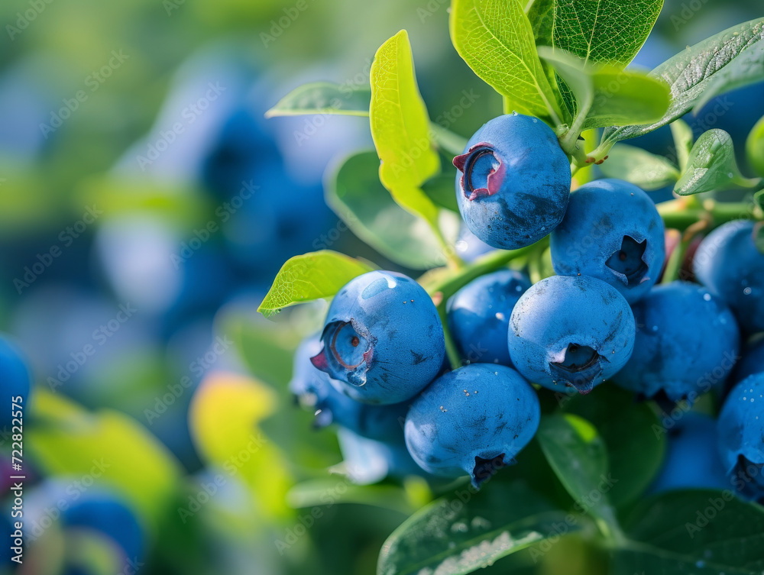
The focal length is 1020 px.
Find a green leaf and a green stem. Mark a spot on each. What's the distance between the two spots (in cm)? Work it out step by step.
Green leaf: at (403, 129), depth ≈ 12.3 cm
Green stem: at (480, 269), depth ≈ 12.6 cm
Gap across the image ≈ 1.9 cm
Depth gap = 12.6 − 12.3 = 0.3 cm
Distance = √(gap across the image² + depth gap²) = √(1.9² + 0.3²) = 1.9 cm
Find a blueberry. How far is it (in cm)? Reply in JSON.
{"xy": [512, 182], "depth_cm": 10.7}
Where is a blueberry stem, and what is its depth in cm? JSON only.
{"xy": [448, 339], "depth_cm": 12.2}
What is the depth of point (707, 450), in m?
0.132
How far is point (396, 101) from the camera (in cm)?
12.0
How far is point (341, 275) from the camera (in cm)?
12.3
